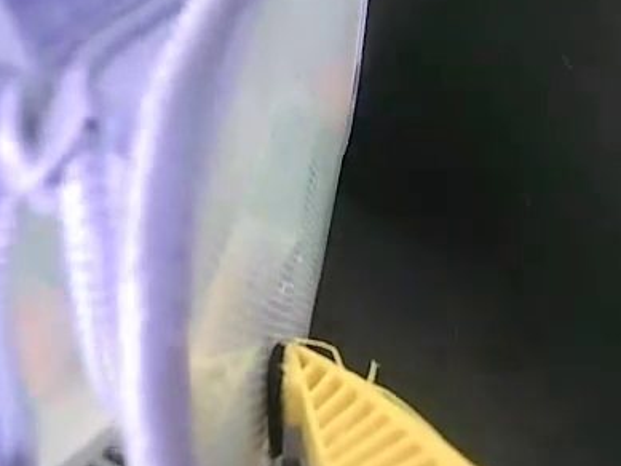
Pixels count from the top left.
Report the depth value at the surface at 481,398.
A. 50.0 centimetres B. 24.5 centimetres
B

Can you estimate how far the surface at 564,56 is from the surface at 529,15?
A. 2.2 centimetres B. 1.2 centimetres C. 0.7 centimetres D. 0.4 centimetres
A

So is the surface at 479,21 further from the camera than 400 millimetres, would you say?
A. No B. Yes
A

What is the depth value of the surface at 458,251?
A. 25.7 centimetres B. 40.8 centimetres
A

